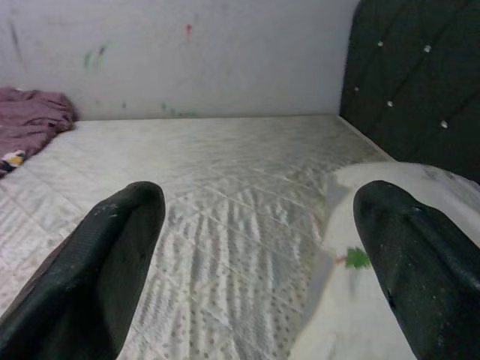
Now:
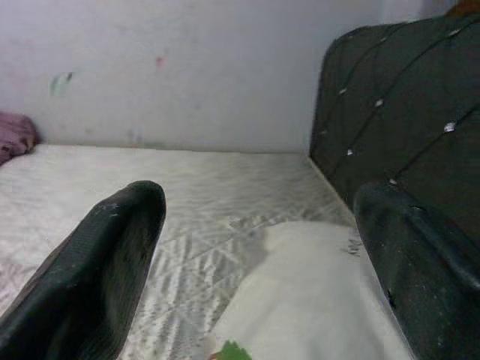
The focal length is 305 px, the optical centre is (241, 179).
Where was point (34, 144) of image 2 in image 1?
[73, 120]
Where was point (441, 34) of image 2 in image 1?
out of view
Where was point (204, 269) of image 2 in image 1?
[277, 214]
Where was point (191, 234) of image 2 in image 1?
[253, 187]
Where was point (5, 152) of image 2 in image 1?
[51, 129]
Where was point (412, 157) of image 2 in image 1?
[468, 95]
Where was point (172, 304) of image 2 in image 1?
[259, 242]
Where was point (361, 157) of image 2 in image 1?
[405, 106]
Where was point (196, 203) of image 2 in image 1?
[247, 161]
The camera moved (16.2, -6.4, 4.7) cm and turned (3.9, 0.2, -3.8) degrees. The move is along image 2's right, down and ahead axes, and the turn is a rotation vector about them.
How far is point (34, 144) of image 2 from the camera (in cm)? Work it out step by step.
Same point in image 1: (73, 120)
Lens distortion: small
Corrected for the turn = (73, 120) rotated by (-3.9, -0.2, 3.8) degrees = (77, 130)
Shift in x = 77 − 34 = 43 px
Pixels from centre = 77 − 241 = -164 px
Depth = (focal length × move right − pixels from centre × move ahead) ÷ shift = (305 × 16.2 − (-164) × 4.7) ÷ 43 = (4941 − (-770.8)) ÷ 43 = 5711.8 ÷ 43 = 132.8 cm
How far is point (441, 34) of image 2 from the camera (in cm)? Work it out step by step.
Same point in image 1: out of view, so can't triangulate
Depth by eye ≈ 64.0 cm
